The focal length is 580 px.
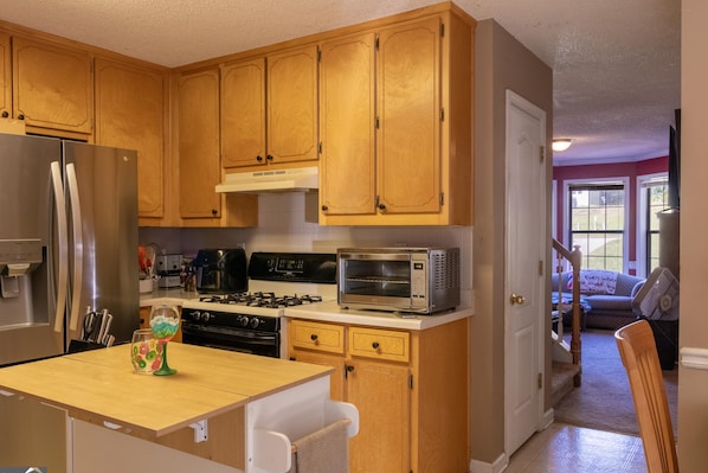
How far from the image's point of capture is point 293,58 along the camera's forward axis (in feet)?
11.2

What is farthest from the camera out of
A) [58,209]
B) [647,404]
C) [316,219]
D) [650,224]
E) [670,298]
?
[650,224]

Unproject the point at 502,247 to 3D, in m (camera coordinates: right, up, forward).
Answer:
(0.82, -0.06, 3.23)

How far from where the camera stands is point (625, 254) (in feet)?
27.8

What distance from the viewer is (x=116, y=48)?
11.6 feet

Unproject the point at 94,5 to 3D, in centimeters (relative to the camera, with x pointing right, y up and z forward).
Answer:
(-129, 114, 288)

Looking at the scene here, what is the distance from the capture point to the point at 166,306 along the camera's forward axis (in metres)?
1.80

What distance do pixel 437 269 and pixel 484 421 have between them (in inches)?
36.1

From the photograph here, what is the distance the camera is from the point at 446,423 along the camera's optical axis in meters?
2.96

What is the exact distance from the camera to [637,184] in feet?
27.5

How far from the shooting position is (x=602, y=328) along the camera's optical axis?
308 inches

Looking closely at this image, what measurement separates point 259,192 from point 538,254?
6.02 feet

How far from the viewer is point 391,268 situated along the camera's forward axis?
296 centimetres

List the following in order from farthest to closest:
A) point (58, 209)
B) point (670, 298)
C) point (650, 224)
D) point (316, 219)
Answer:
point (650, 224), point (670, 298), point (316, 219), point (58, 209)

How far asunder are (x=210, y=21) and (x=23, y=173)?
1.22 m

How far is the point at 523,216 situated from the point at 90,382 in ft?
8.62

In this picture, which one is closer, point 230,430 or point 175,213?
point 230,430

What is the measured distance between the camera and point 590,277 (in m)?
8.24

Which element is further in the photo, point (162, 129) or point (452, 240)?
point (162, 129)

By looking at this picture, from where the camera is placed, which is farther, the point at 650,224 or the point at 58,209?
the point at 650,224

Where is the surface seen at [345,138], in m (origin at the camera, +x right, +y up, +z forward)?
(-0.05, 0.54, 3.21)

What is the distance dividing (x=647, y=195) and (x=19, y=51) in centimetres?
790

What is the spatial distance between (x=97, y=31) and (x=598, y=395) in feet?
14.6
